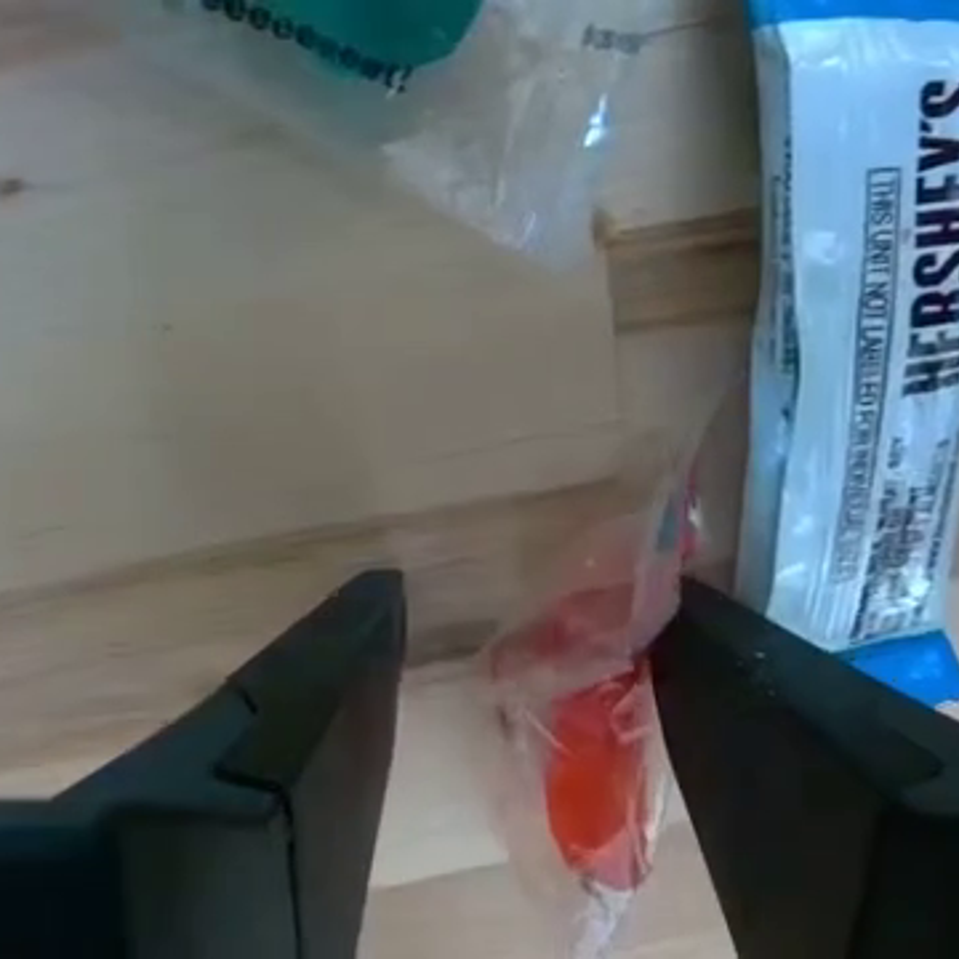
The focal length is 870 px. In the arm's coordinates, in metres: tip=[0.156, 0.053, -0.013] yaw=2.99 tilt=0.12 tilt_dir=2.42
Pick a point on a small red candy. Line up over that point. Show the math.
Small red candy: at (587, 752)
Going straight down, the gripper lands at: (545, 622)
Gap right in the picture ≈ 0.004 m
Gap up in the picture ≈ -0.015 m
Picture right, in the arm's axes = (cos(yaw), sin(yaw)) = (cos(2.99), sin(2.99)) = (-0.989, 0.151)
Picture up, in the arm's axes = (-sin(yaw), cos(yaw)) = (-0.151, -0.989)
Move = gap right × picture right + gap up × picture up = 0.004 × (-0.989, 0.151) + (-0.015) × (-0.151, -0.989) = (-0.002, 0.015) m
New position = tip + move = (0.156, 0.053) + (-0.002, 0.015) = (0.154, 0.068) m
Distance to move = √((-0.002)² + 0.015²) = 0.015 m
Already lined up (within 0.02 m)? 0.015 < 0.02, so yes
